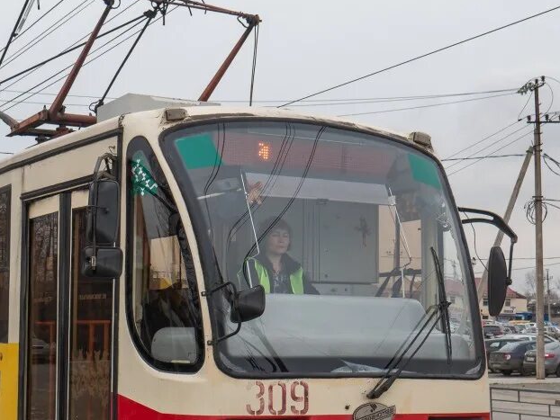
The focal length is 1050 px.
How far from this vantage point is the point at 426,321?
6.23 meters

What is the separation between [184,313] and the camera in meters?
5.66

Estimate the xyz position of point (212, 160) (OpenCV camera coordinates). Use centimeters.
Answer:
(-39, -28, 596)

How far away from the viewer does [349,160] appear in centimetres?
644

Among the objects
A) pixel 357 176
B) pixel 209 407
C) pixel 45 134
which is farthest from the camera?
pixel 45 134

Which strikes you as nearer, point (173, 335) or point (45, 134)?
point (173, 335)

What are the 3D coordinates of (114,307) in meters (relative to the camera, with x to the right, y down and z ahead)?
(-0.97, 0.57, 6.08)

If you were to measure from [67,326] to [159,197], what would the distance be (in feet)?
4.47

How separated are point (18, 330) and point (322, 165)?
2.58m

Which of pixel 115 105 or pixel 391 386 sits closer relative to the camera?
pixel 391 386

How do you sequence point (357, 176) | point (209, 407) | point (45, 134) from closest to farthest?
point (209, 407) < point (357, 176) < point (45, 134)

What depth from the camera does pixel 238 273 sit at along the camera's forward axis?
5699mm

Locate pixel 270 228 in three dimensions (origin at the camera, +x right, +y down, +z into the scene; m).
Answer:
(-0.05, 0.11, 5.92)

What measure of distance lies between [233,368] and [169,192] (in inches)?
41.6

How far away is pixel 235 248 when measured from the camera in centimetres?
576

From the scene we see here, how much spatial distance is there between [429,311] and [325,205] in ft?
2.90

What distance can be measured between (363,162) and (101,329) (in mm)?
1893

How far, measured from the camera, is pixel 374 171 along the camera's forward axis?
21.4ft

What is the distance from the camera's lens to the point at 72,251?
22.1 ft

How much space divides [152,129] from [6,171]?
227 centimetres

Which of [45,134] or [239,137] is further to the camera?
[45,134]

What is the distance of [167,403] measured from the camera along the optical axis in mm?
5532

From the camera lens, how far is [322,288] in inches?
236
